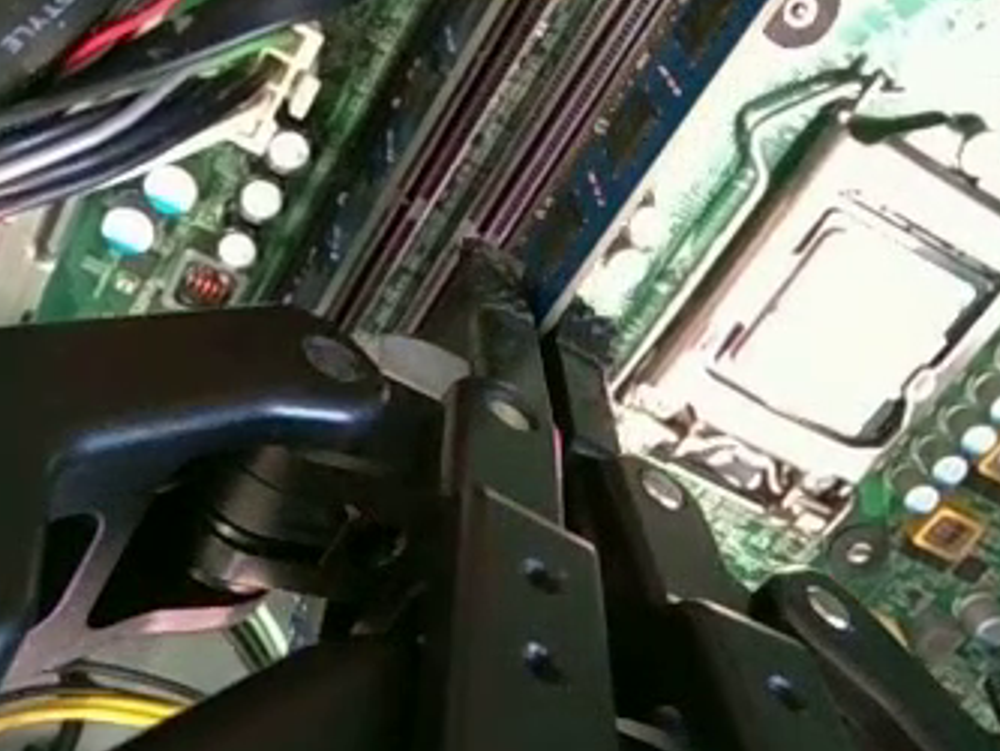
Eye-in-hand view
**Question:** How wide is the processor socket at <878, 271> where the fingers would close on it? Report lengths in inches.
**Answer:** 2.4 inches

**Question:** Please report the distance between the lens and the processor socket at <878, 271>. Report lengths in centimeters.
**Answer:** 19.0 centimeters

